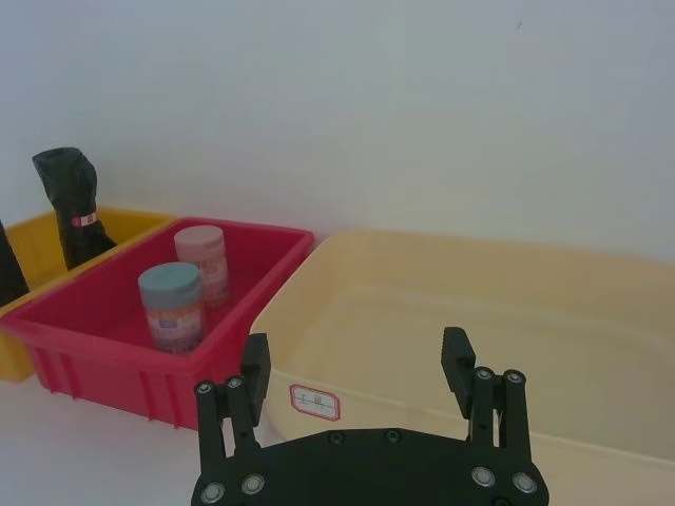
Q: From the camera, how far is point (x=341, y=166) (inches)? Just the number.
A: 17.6
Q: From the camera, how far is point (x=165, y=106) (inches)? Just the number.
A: 18.8
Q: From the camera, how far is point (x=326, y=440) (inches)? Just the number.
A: 4.5
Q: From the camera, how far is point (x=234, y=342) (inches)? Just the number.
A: 12.6
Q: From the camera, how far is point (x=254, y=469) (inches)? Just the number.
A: 4.2
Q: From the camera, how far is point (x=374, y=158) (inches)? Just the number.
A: 17.1
